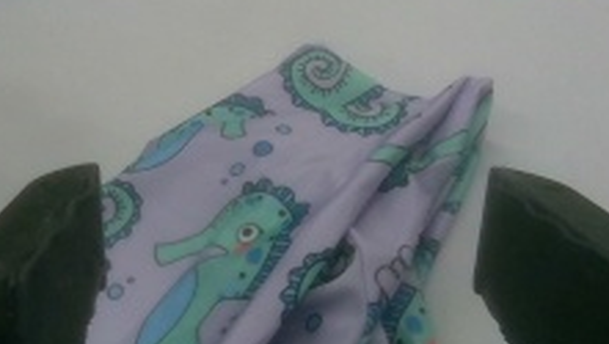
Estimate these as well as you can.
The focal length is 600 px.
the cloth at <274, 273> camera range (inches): 7.6
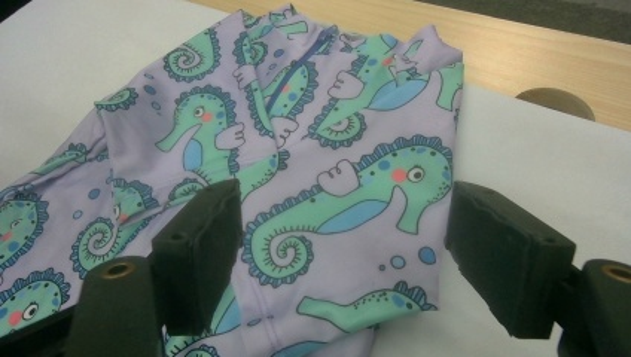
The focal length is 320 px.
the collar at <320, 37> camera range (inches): 9.7
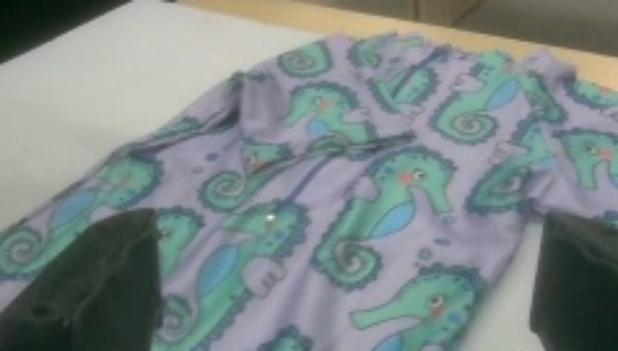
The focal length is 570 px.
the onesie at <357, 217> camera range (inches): 12.1
